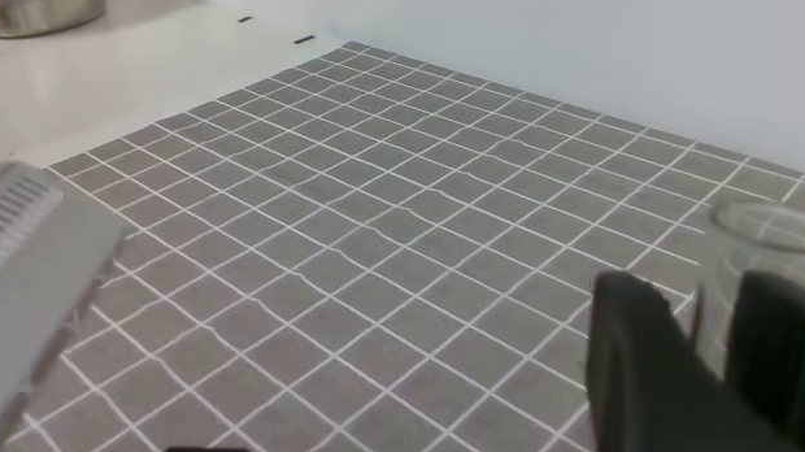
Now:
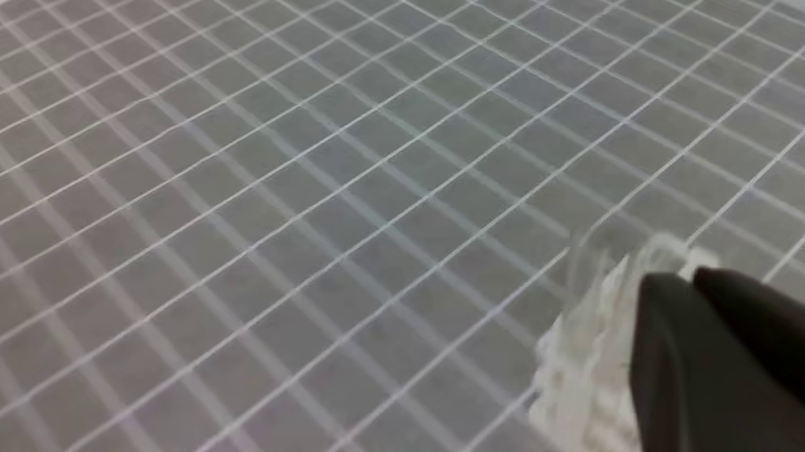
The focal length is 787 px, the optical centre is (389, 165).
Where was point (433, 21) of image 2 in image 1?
[422, 189]
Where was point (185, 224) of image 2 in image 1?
[172, 400]
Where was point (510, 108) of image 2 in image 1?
[511, 264]
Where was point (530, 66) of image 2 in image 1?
[525, 225]
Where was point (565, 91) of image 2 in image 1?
[564, 246]
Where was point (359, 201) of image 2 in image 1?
[362, 365]
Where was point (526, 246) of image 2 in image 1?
[549, 401]
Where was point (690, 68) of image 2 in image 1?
[684, 219]
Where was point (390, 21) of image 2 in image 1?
[379, 191]
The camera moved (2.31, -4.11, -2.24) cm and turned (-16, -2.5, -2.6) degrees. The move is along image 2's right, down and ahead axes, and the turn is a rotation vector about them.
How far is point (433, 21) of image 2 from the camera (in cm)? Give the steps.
Same point in image 1: (422, 189)
Lens distortion: small
Without the rotation = (422, 189) rotated by (16, 2.5, 2.6) degrees = (462, -33)
Parallax in y = -33 - 21 = -54 px
Pixels from centre = -33 - 165 = -198 px
Depth = (focal length · move down - pixels from centre · move ahead) / parallax = (787 · (-4.11) - (-198) · (-2.24)) / (-54) = (-3234.57 - 443.52) / (-54) = -3678.09 / (-54) = 68.1 cm
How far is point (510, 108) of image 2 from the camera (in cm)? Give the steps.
Same point in image 1: (511, 264)
Lens distortion: small
Without the rotation = (511, 264) rotated by (16, 2.5, 2.6) degrees = (547, 49)
Parallax in y = 49 - 108 = -59 px
Pixels from centre = 49 - 165 = -116 px
Depth = (focal length · move down - pixels from centre · move ahead) / parallax = (787 · (-4.11) - (-116) · (-2.24)) / (-59) = (-3234.57 - 259.84) / (-59) = -3494.41 / (-59) = 59.2 cm
